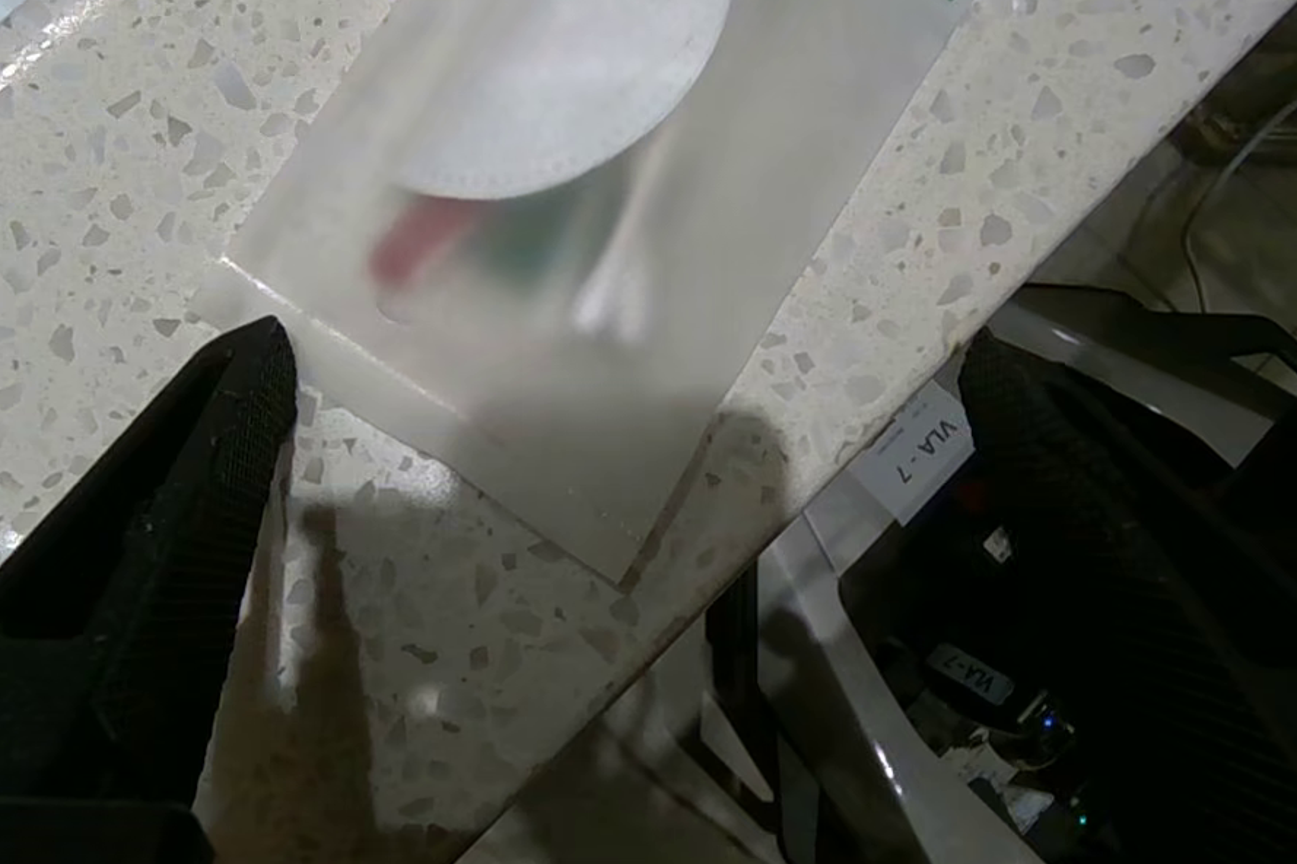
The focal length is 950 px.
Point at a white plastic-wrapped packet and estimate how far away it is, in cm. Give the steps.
Position in the image: (528, 238)
Edges: (394, 6), (805, 262)
Apparent span = sqrt((805 - 394)^2 + (262 - 6)^2) = 484 px
Real span: about 6.9 cm
Distance = focal length * real span / apparent span = 950 * 6.9 / 484 = 13.5 cm
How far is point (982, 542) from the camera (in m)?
0.724
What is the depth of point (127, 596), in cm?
8.9
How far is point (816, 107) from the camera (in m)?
0.134
